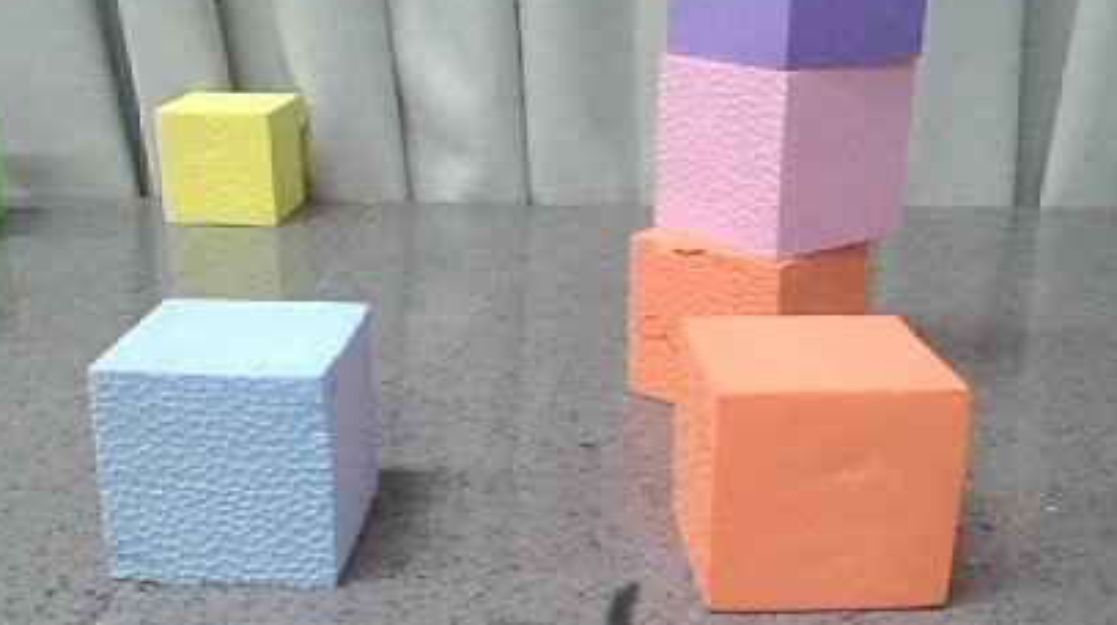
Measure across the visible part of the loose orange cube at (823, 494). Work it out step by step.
Real size ≈ 7.9 cm
Edges: (823, 316), (823, 607)
Size in pixels = 607 - 316 = 291 px
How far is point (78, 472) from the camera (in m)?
0.421
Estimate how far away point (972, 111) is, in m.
0.746
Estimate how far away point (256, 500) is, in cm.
34.6
